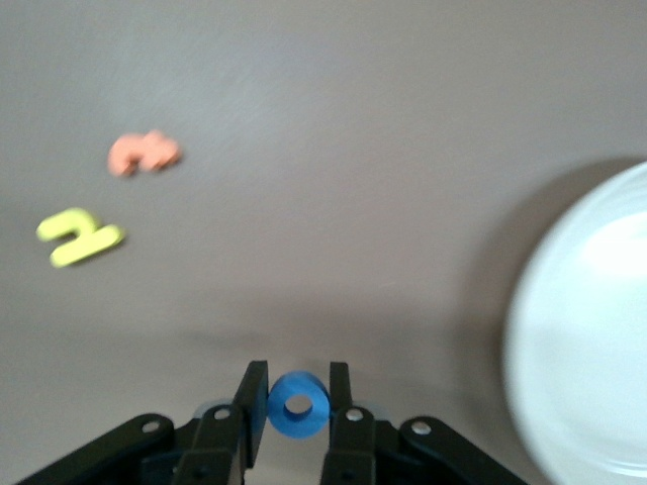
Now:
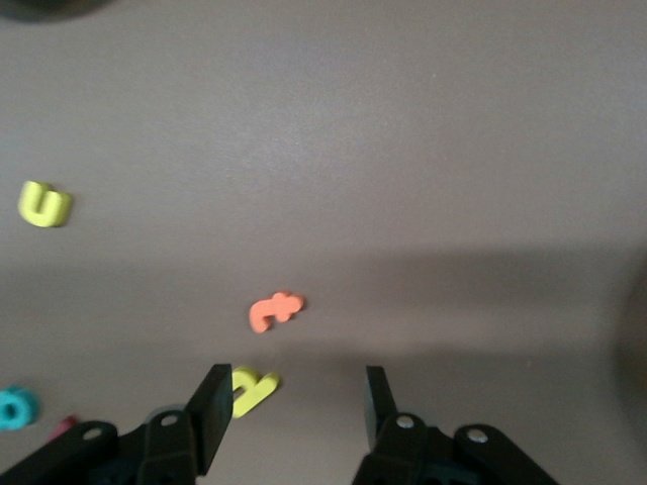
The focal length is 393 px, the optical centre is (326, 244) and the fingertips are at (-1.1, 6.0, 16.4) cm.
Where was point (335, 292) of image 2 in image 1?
[219, 153]
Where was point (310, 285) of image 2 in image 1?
[195, 137]
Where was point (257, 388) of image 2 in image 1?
[93, 237]
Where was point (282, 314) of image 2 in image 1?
[152, 157]
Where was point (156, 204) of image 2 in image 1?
out of view
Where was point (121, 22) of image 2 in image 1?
out of view
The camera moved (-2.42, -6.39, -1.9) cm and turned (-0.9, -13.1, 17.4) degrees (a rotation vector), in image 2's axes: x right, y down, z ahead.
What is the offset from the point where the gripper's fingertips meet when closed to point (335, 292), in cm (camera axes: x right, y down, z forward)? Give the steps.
Same point in image 1: (219, 153)
Lens distortion: small
Corrected for the turn = (219, 153) rotated by (0.9, 13.1, -17.4) degrees = (288, 172)
Shift in y = 172 − 292 = -120 px
Pixels from centre = 172 − 244 = -72 px
Depth = (focal length × move down − pixels from centre × move ahead) / shift = (393 × (-6.39) − (-72) × (-1.9)) / (-120) = (-2511.27 − 136.8) / (-120) = -2648.07 / (-120) = 22.1 cm
Right of the camera = (x − centre x) × depth / focal length = (335 − 326) × 22.1 / 393 = 0.5 cm
Down from the camera = (y − centre y) × depth / focal length = (292 − 244) × 22.1 / 393 = 2.7 cm
From the fingertips = (right, down, depth) − fingertips = (0.5, 2.7, 22.1) − (-1.1, 6.0, 16.4) = (1.6, -3.3, 5.7) cm
Between the fingers? no
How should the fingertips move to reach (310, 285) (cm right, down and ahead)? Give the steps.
Same point in image 1: (195, 137)
Lens distortion: small
Corrected for the turn = (195, 137) rotated by (0.9, 13.1, -17.4) degrees = (263, 165)
Shift in y = 165 − 285 = -120 px
Pixels from centre = 165 − 244 = -79 px
Depth = (focal length × move down − pixels from centre × move ahead) / shift = (393 × (-6.39) − (-79) × (-1.9)) / (-120) = (-2511.27 − 150.1) / (-120) = -2661.37 / (-120) = 22.2 cm
Right of the camera = (x − centre x) × depth / focal length = (310 − 326) × 22.2 / 393 = -0.9 cm
Down from the camera = (y − centre y) × depth / focal length = (285 − 244) × 22.2 / 393 = 2.3 cm
From the fingertips = (right, down, depth) − fingertips = (-0.9, 2.3, 22.2) − (-1.1, 6.0, 16.4) = (0.2, -3.7, 5.8) cm
Between the fingers? no
